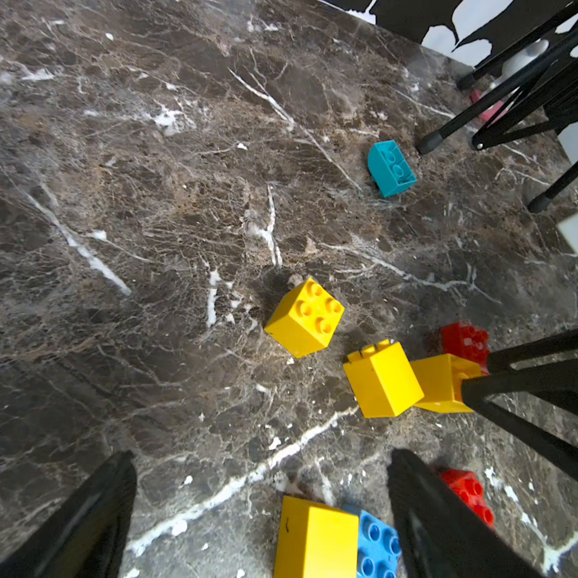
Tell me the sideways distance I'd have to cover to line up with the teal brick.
right: 5.3 inches
